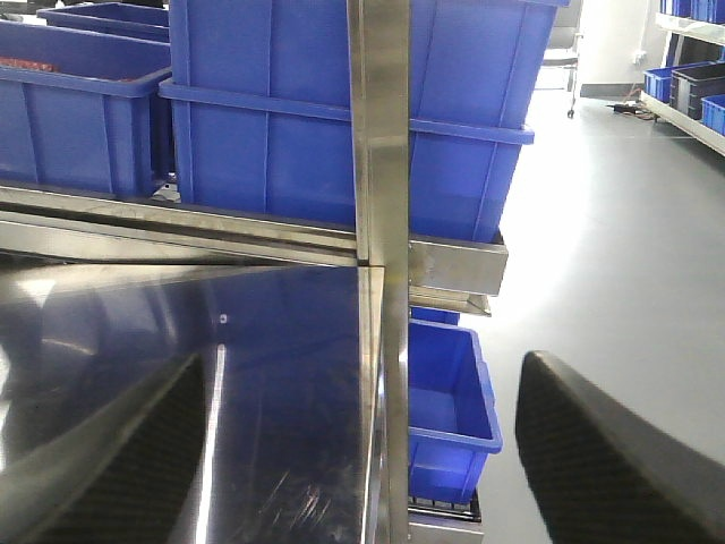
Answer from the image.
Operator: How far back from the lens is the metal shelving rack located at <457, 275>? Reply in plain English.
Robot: Seen from the camera, the metal shelving rack located at <457, 275> lies at a depth of 0.777 m.
